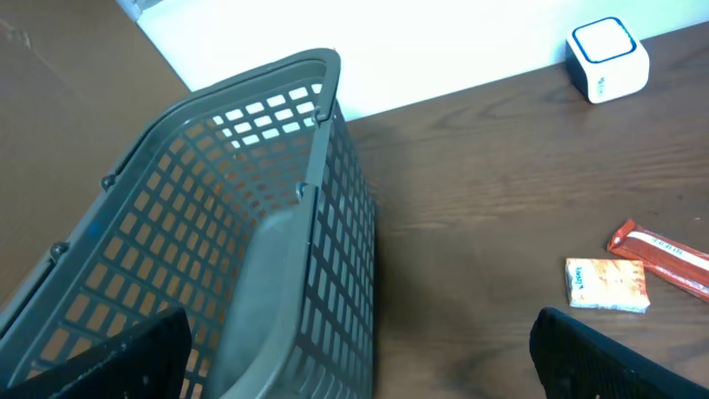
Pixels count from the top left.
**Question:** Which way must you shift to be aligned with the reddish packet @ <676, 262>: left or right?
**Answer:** right

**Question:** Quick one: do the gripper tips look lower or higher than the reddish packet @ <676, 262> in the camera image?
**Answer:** lower

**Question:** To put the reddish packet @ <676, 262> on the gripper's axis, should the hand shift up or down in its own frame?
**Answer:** down

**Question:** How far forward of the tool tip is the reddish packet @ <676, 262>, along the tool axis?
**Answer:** 24.2 centimetres

